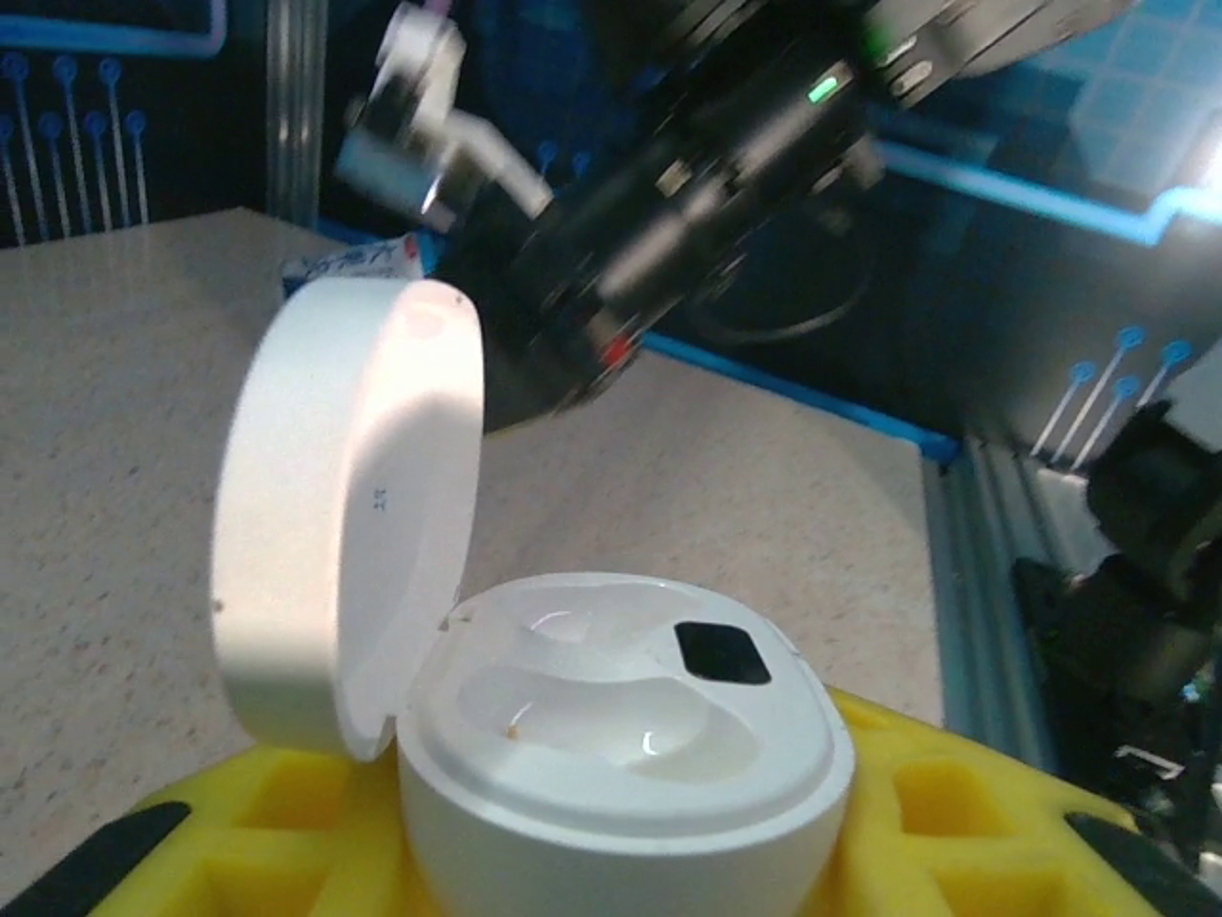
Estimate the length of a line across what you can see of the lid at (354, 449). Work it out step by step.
Physical size ~ 3.6 cm
Opposite edges: (303, 747), (384, 281)
Size in pixels = sqrt((384 - 303)**2 + (747 - 281)**2) = 473 px
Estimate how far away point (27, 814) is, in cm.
22.8
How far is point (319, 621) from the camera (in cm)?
4.5
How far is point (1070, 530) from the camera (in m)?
0.563
